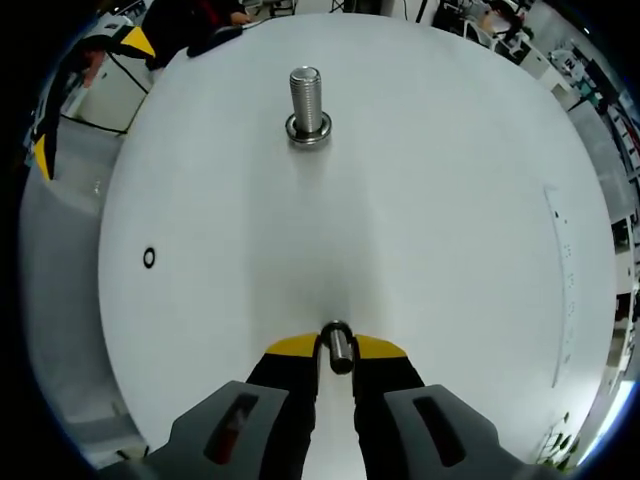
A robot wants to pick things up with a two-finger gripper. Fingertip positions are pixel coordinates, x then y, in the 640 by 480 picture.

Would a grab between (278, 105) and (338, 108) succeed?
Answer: Yes

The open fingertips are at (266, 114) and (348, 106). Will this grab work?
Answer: Yes

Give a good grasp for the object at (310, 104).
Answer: [[277, 111], [336, 105]]

